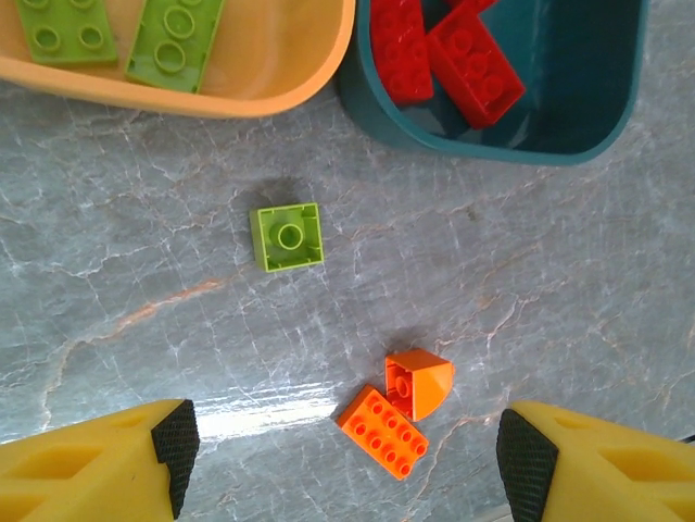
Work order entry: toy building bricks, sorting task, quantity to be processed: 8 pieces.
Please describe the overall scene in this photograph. Several toy building bricks lie on a grey, marble-patterned surface, viewed from above between two yellow gripper fingers with black pads. Two plastic containers at the top of the view hold further bricks, sorted into green ones and red ones.
On which side, left or right, of the fingers is the sloped orange brick @ (420, 382)? Use a full sentence. To center on the sloped orange brick @ (420, 382), the arm must translate right.
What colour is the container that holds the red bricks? The container is dark teal.
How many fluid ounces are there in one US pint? 16 fluid ounces
if the hand moves 2 in straight ahead, does it still fall short of the flat orange rectangular brick @ (383, 433)
Return a boolean. true
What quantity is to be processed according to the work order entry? 8 pieces
State the distance between the gripper fingertips and the light green square brick @ (288, 236). Use a full sentence. Distance from the claw tips to the light green square brick @ (288, 236) is estimated at 5.4 in.
What left-right shift would put the TCP in line with the orange plastic tub @ (270, 76)? Use a full sentence. Laterally, the orange plastic tub @ (270, 76) lies away from the gripper tips by 1.6 in left.
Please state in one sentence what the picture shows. The picture shows a gripper above a grey veined surface with loose toy bricks and two containers holding more bricks.
